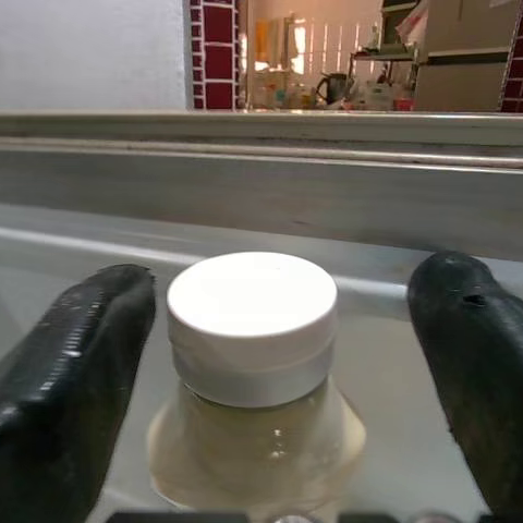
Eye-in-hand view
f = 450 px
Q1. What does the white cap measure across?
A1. 1.3 in.

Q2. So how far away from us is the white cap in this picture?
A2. 3.3 in.

